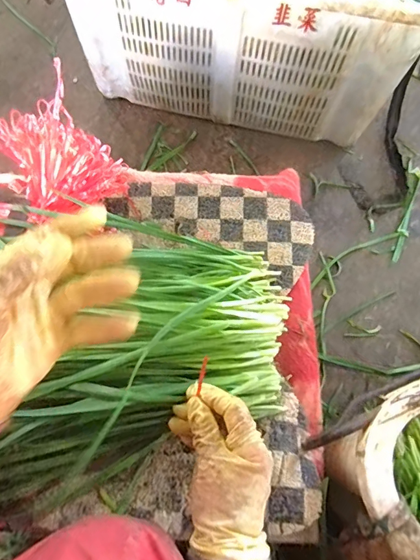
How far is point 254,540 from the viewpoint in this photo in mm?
322

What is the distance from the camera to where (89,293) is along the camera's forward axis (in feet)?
0.90

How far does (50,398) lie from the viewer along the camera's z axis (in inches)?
15.42

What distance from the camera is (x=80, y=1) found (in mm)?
668

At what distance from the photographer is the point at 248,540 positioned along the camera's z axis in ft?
1.04

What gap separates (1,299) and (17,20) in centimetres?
111.8

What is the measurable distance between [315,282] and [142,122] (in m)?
0.52

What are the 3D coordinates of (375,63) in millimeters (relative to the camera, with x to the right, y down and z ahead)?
(272, -358, 672)

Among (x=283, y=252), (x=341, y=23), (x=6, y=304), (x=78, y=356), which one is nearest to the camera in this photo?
(x=6, y=304)

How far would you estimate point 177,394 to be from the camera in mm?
393

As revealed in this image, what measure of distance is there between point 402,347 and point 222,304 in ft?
1.64

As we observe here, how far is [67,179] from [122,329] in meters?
0.28

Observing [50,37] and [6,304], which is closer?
[6,304]

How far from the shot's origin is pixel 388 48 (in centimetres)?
63.3

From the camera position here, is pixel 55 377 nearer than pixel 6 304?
No

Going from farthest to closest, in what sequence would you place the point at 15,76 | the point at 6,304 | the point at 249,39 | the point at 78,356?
the point at 15,76, the point at 249,39, the point at 78,356, the point at 6,304

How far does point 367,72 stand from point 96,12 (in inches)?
18.88

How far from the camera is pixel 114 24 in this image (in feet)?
2.28

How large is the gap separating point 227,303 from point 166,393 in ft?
0.33

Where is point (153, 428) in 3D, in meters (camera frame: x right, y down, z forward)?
(-0.056, 0.144, 0.424)

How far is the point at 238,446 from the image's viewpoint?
34.1 cm

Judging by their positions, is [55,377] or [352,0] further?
[352,0]

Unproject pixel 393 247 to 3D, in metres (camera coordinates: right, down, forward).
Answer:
(0.354, -0.065, 0.828)
